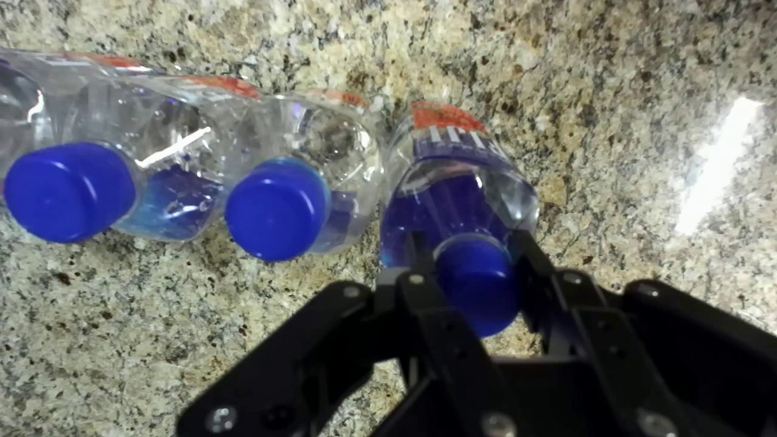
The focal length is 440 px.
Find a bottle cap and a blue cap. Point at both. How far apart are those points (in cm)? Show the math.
Bottle cap: pixel (476, 278), depth ≈ 14.2 cm
Blue cap: pixel (68, 181), depth ≈ 13.3 cm
Difference in the image plane ≈ 12.7 cm
Depth difference = 14.2 − 13.3 = 0.9 cm
Total distance = √(difference in the image plane² + depth difference²) = √(12.7² + 0.9²) = 12.7 cm
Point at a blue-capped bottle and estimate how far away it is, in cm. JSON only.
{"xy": [459, 196], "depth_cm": 17.2}
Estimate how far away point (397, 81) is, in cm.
29.7
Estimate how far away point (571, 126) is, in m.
0.31
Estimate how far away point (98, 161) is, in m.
0.14
